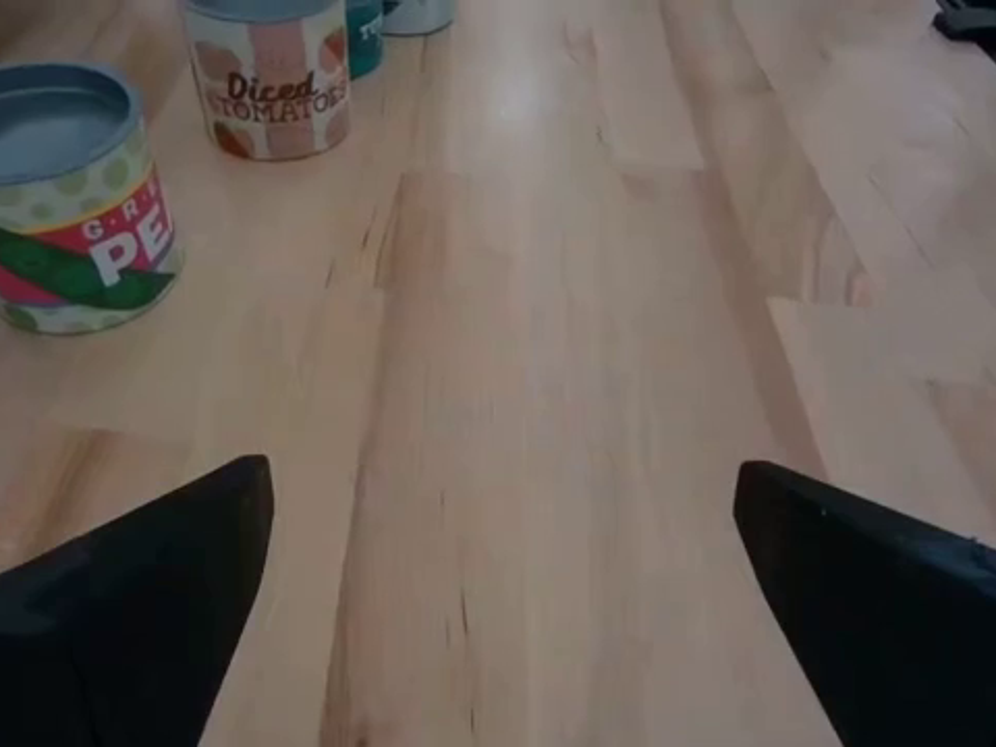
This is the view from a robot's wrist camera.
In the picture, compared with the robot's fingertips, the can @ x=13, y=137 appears higher.
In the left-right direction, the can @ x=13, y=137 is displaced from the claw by 14.4 centimetres to the left.
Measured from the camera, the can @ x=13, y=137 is 19.8 centimetres away.
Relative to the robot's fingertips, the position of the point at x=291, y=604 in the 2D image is lower.
